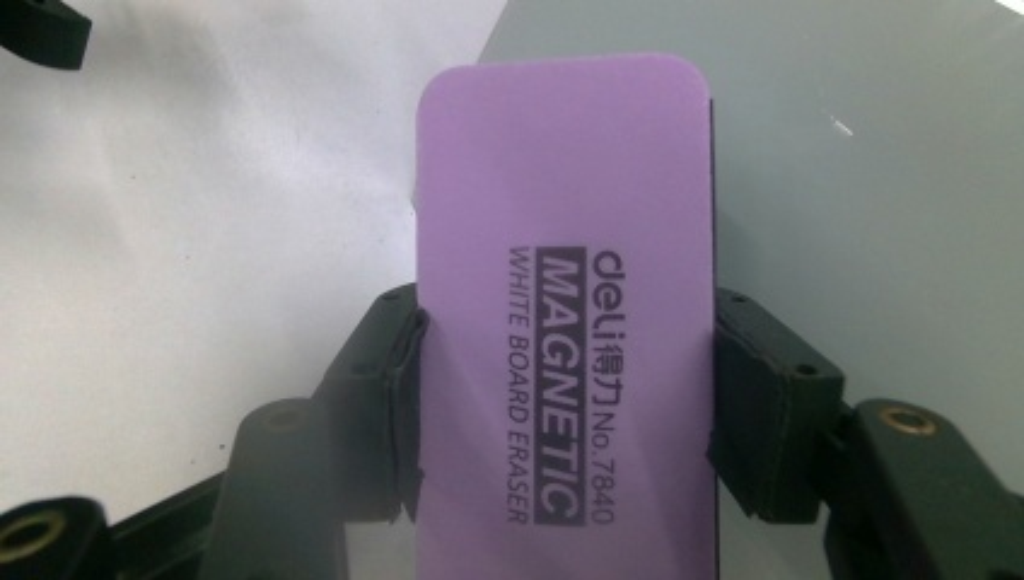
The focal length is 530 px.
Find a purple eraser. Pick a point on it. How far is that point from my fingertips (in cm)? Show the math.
Where the fingertips would meet: at (552, 320), depth ≈ 11.2 cm
Purple eraser: at (563, 187), depth ≈ 8.4 cm
Ahead = object depth − fingertip depth = 8.4 − 11.2 = -2.8 cm
Right of the fingertips ≈ 0.0 cm
Down from the fingertips ≈ -2.3 cm
Straight-line distance = √(ahead² + right² + down²) = √((-2.8)² + 0.0² + (-2.3)²) = 3.6 cm
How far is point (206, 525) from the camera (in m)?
0.06
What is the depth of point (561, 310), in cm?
8.4
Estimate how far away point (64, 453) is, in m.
0.14
